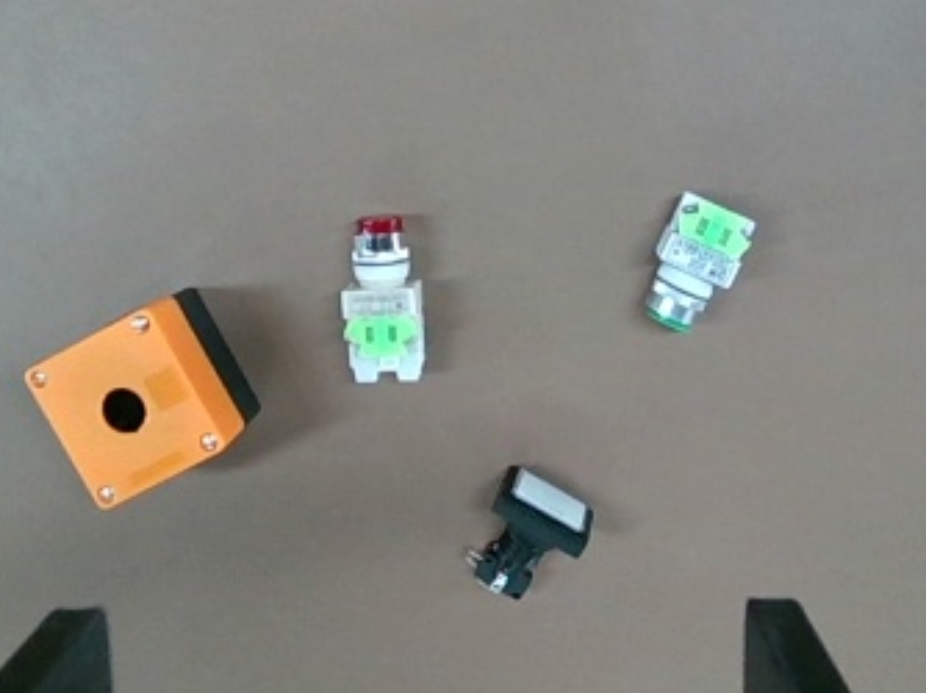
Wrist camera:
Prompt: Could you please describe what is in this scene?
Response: Four electrical-looking parts are spread out on a plain brownish-grey surface, with an orange and black box on the left. The others are two white and silver push-button units with bright green parts, and a small black component with a pale rectangular face. Two dark gripper fingers show at the bottom corners.

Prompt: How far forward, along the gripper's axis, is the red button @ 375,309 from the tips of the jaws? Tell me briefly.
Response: About 0.365 m.

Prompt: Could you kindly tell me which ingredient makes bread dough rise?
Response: Usually yeast

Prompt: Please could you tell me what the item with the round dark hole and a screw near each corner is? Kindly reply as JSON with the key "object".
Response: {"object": "push-button enclosure box"}

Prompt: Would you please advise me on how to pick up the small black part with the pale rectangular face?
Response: Grip it gently by the sides of its black head, keeping clear of the thin metal pins at the other end.

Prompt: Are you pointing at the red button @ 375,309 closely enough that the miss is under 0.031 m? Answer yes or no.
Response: no

